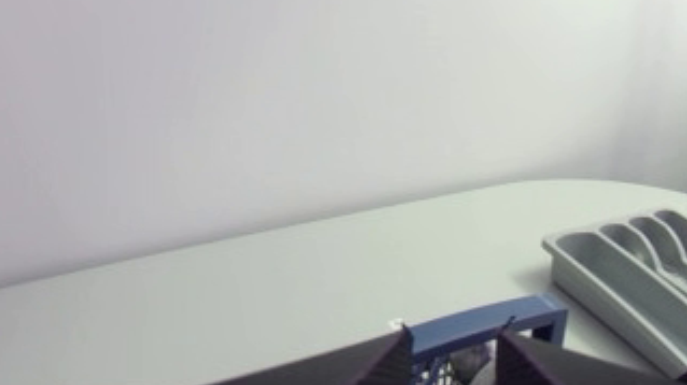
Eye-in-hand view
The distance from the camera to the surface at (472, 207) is 782 mm.
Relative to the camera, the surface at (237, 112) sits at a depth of 663 mm.
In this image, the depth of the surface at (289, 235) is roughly 711 mm.
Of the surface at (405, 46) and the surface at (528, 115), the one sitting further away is the surface at (528, 115).
